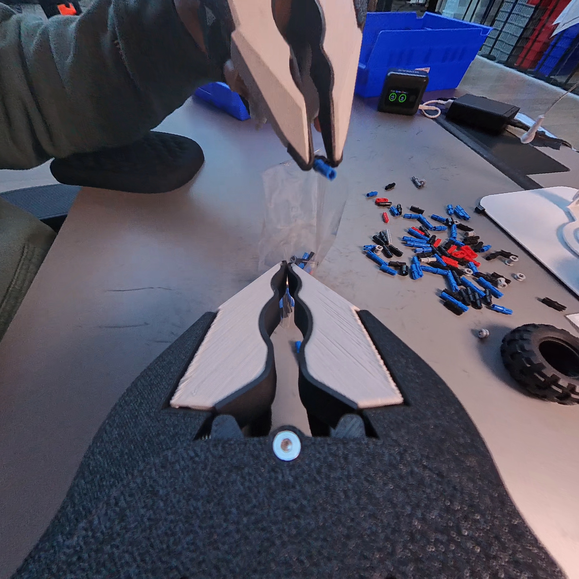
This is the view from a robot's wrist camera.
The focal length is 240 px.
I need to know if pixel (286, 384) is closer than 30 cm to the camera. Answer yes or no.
Yes.
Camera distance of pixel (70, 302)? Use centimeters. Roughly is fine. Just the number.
21
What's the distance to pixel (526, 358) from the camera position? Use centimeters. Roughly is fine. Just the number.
17
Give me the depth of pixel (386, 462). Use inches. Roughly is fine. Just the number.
2
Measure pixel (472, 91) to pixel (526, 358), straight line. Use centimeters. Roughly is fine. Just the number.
398
